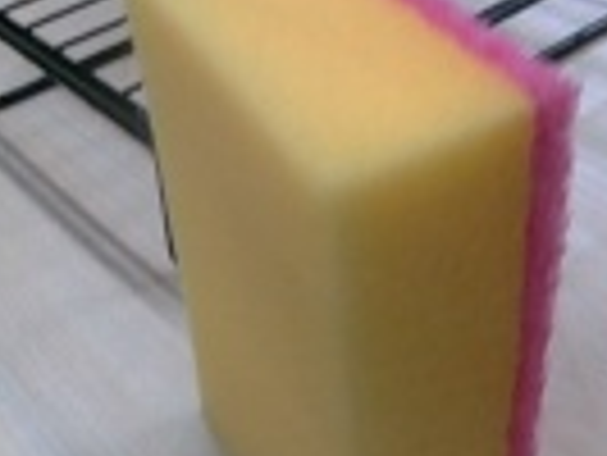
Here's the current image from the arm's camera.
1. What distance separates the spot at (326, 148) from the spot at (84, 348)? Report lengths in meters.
Close to 0.142 m.
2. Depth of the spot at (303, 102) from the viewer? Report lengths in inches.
4.3 in from the camera.
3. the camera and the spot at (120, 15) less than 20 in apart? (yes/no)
yes
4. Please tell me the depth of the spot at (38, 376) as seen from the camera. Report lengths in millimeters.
The camera is 224 mm from the spot at (38, 376).
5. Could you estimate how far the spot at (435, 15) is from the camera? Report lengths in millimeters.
Estimated at 121 mm.
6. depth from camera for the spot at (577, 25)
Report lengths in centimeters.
Close to 33.5 cm.
